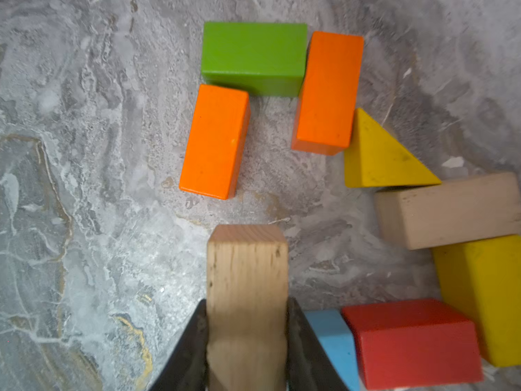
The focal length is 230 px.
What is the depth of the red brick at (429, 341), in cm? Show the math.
Real size ~ 6.1 cm
Opposite edges: (356, 348), (477, 338)
Apparent size = sqrt((477 - 356)**2 + (348 - 338)**2) = 121 px
Depth = focal length * real size / apparent size = 230 * 6.1 / 121 = 11.6 cm
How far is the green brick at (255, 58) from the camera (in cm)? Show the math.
Real size ~ 5.9 cm
Opposite edges: (202, 56), (306, 61)
Apparent size = sqrt((306 - 202)**2 + (61 - 56)**2) = 104 px
Depth = focal length * real size / apparent size = 230 * 5.9 / 104 = 13.0 cm
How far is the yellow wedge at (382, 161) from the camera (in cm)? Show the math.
Real size ~ 3.0 cm
Opposite edges: (360, 187), (400, 143)
Apparent size = sqrt((400 - 360)**2 + (187 - 143)**2) = 59 px
Depth = focal length * real size / apparent size = 230 * 3.0 / 59 = 11.7 cm
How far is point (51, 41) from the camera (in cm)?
17.5
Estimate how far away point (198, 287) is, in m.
0.16
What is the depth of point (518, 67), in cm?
14.9
